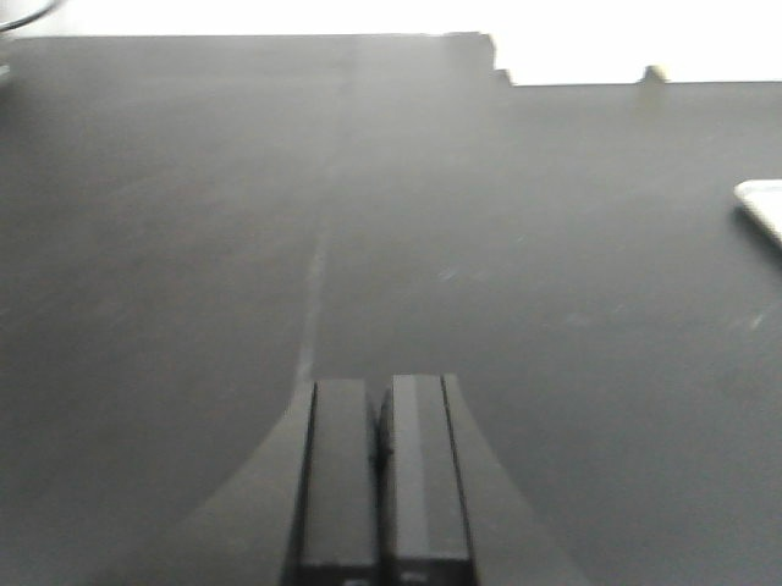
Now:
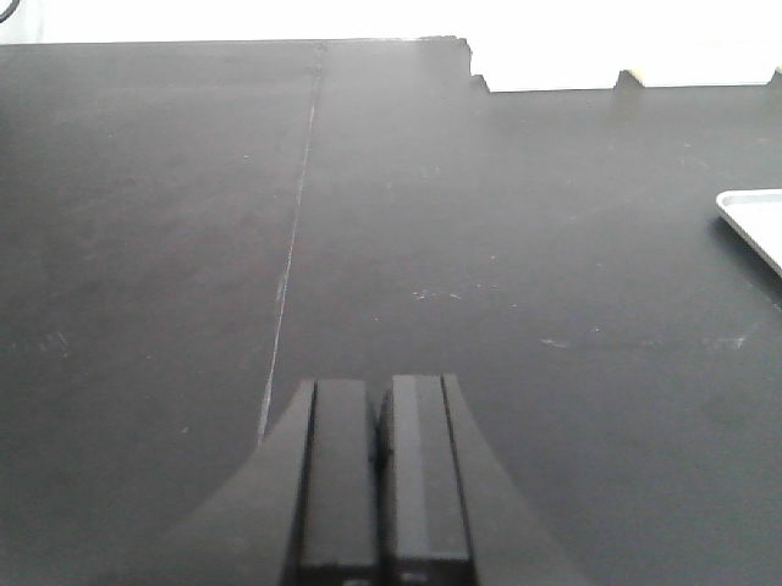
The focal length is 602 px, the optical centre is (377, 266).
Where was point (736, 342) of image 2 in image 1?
[753, 321]
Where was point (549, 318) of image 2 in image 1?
[571, 297]
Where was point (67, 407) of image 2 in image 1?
[120, 368]
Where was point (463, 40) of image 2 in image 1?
[487, 36]
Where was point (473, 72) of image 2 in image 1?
[497, 67]
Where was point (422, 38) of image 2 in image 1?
[447, 34]
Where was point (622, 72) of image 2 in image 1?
[646, 68]
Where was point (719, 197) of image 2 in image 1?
[739, 186]
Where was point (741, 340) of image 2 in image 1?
[758, 319]
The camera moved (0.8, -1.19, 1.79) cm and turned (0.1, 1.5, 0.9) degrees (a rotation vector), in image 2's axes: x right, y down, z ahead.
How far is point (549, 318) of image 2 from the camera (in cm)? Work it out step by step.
In image 1: (571, 297)
Lens distortion: small
Corrected for the turn = (571, 297) rotated by (-0.1, -1.5, -0.9) degrees = (554, 295)
Parallax in y = 295 - 318 = -23 px
Pixels from centre = 295 - 266 = 29 px
Depth = (focal length · move down - pixels from centre · move ahead) / parallax = (602 · (-1.19) - 29 · 1.79) / (-23) = (-716.38 - 51.91) / (-23) = -768.29 / (-23) = 33.4 cm
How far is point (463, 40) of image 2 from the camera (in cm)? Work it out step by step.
In image 1: (487, 36)
Lens distortion: small
Corrected for the turn = (487, 36) rotated by (-0.1, -1.5, -0.9) degrees = (467, 37)
Parallax in x = 467 - 463 = 4 px, too small to triangulate
Depth ≈ 77.7 cm
